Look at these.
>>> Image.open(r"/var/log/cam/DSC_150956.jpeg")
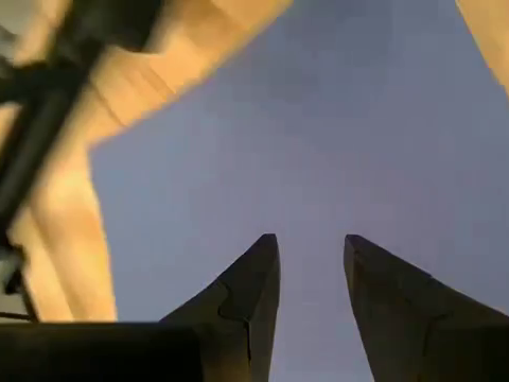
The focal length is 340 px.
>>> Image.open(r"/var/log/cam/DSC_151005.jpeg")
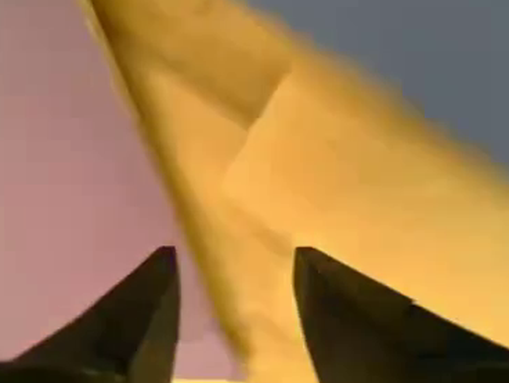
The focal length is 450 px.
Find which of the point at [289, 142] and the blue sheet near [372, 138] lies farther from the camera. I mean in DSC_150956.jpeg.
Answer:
point at [289, 142]
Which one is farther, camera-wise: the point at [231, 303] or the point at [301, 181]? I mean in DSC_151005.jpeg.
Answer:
point at [231, 303]
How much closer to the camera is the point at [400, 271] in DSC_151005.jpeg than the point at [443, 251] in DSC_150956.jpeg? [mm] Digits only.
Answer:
30
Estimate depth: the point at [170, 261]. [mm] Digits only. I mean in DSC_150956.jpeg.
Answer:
272
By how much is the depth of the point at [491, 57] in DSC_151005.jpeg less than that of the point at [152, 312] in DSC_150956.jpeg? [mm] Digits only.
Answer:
171
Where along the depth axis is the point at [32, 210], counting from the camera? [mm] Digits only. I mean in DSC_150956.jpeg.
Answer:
419
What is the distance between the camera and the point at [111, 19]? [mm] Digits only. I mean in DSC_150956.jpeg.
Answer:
145
